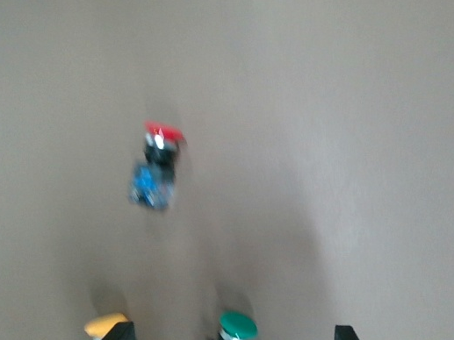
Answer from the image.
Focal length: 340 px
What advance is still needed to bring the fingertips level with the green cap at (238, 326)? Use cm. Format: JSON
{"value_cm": 15.8}
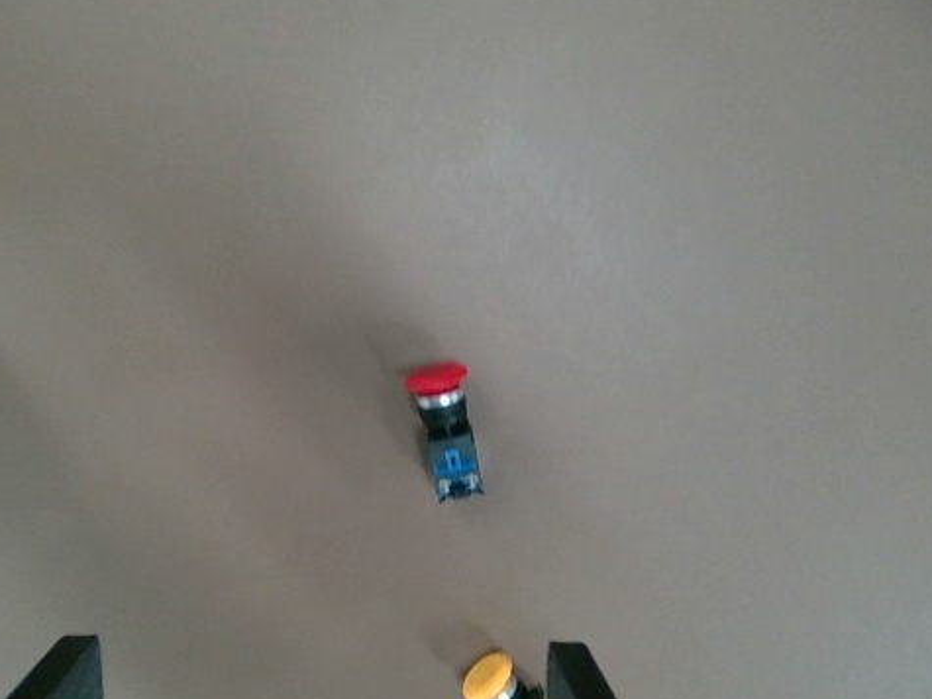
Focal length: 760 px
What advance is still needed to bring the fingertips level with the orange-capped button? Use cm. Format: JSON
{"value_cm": 31.0}
